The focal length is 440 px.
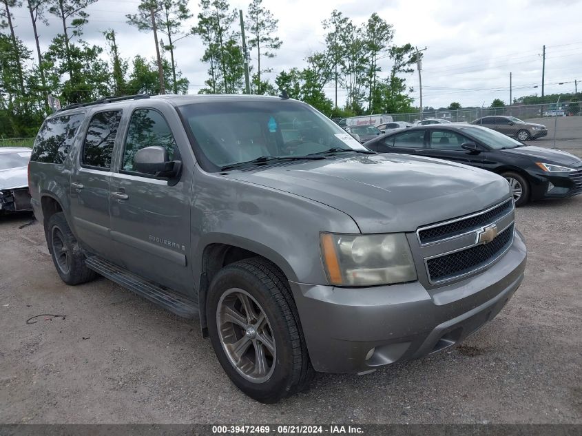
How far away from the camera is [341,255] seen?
7.02ft

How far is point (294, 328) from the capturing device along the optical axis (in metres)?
2.32

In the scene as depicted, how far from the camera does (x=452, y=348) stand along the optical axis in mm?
3174

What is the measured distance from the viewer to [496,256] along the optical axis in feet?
8.61

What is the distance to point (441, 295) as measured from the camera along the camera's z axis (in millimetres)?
2238

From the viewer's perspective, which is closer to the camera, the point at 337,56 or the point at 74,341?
the point at 74,341

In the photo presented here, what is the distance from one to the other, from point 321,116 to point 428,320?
2419 mm

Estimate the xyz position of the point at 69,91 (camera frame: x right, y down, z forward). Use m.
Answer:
(-19.68, -11.25, 38.88)

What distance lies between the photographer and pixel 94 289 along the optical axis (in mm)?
4891

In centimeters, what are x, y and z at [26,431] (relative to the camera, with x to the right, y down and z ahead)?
(-155, 125, 256)

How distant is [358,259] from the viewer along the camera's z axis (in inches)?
84.4

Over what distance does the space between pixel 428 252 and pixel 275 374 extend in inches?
42.3

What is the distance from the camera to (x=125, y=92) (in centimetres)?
4362

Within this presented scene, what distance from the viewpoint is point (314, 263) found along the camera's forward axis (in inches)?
85.4

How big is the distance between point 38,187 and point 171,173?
3.06m

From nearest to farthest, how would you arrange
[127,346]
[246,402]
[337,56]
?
[246,402] → [127,346] → [337,56]

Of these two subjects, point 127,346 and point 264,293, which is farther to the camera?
point 127,346

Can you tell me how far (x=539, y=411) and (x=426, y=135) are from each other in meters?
7.31

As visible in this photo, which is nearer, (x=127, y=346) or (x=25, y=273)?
(x=127, y=346)

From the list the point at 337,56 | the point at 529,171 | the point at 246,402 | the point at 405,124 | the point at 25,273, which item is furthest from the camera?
the point at 337,56

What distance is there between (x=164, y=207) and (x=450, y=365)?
7.42ft

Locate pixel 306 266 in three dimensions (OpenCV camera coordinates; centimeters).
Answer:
(8, 24, 219)

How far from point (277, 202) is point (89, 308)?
2947 millimetres
